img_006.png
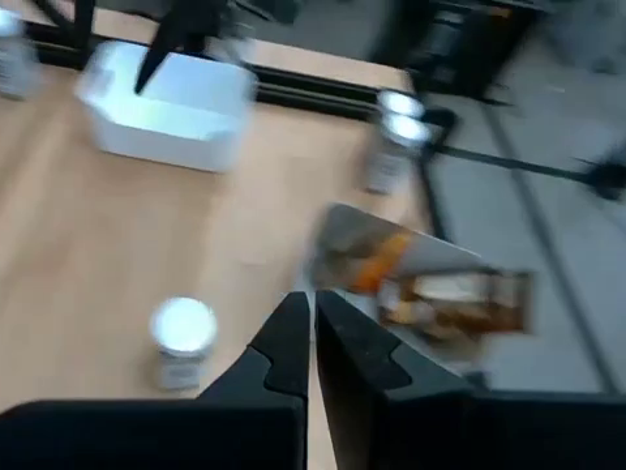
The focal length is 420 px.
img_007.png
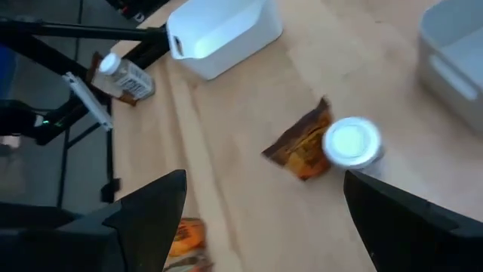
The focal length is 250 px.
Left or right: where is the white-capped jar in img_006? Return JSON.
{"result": "left"}

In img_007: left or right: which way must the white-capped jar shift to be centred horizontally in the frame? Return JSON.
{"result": "right"}

